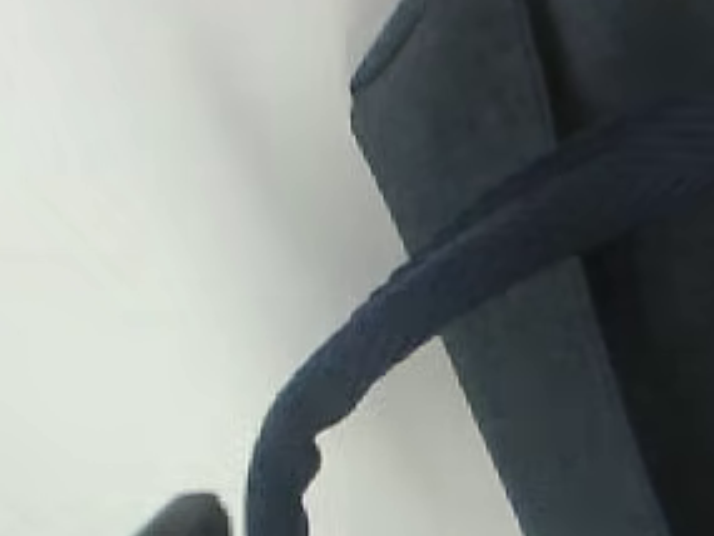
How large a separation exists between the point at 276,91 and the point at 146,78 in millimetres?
38

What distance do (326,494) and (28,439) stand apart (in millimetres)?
87

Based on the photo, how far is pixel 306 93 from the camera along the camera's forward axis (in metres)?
0.368

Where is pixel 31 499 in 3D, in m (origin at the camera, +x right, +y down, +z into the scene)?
(-0.093, 0.067, 0.368)

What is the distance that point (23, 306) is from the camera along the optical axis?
367 mm

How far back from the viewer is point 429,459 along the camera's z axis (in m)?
0.369

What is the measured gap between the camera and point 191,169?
0.368 meters

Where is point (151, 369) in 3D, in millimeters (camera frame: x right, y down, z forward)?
(-60, 30, 368)

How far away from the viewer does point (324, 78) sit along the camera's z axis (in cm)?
36.8

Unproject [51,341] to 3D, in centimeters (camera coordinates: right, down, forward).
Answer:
(-8.8, 2.1, 36.8)

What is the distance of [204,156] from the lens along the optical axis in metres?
0.368

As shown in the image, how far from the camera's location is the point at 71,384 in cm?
36.8

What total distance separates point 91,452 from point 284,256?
0.079 metres

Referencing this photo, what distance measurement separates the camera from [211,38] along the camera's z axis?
0.368m

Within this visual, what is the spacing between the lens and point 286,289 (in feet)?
1.208

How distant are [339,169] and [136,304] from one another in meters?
0.071
